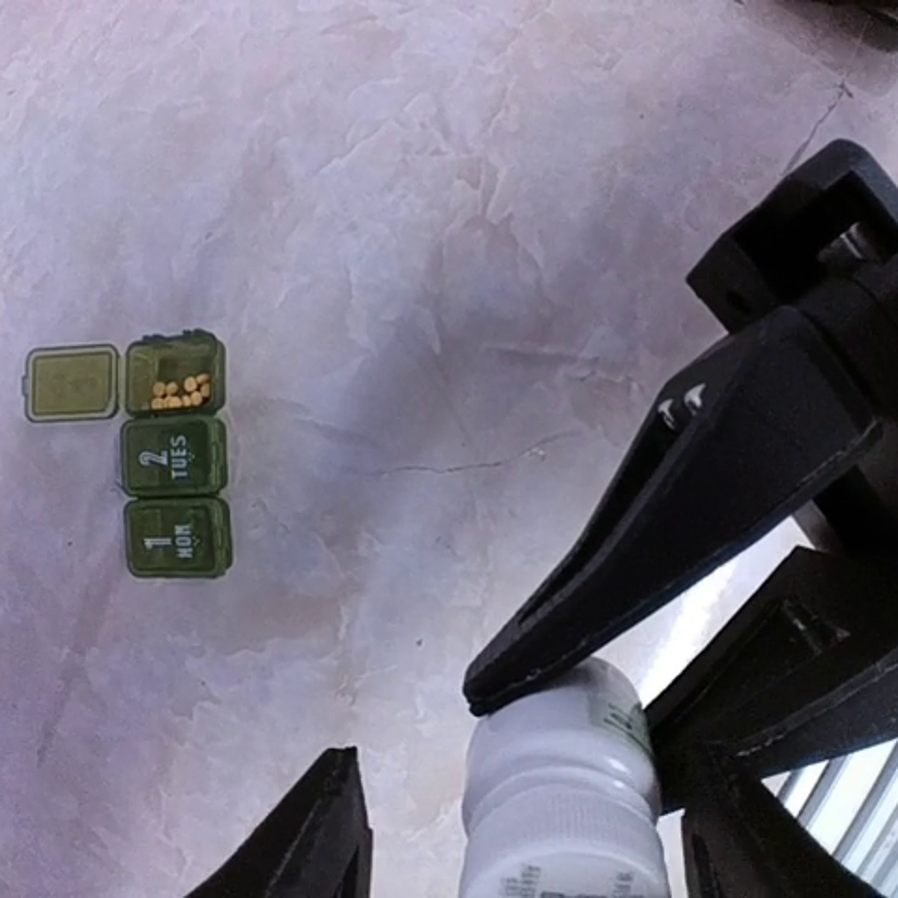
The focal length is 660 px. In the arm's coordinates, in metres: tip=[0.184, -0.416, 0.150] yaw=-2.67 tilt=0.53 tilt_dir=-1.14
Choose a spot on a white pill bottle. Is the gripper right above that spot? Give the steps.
White pill bottle: at (562, 790)
Going straight down, the gripper lands at: (524, 777)
Error right in the image ≈ 0.004 m
Error up in the image ≈ 0.008 m
Image right, in the arm's axes = (cos(yaw), sin(yaw)) = (cos(-2.67), sin(-2.67)) = (-0.891, -0.454)
Image up, in the arm's axes = (-sin(yaw), cos(yaw)) = (0.454, -0.891)
Move = error right × image right + error up × image up = 0.004 × (-0.891, -0.454) + 0.008 × (0.454, -0.891) = (0.000, -0.009) m
Goal = tip + move = (0.184, -0.416) + (0.000, -0.009) = (0.184, -0.425) m
Length of the move = √(0.000² + (-0.009)²) = 0.009 m
Lined up (within 0.02 m)? 0.009 < 0.02, so yes
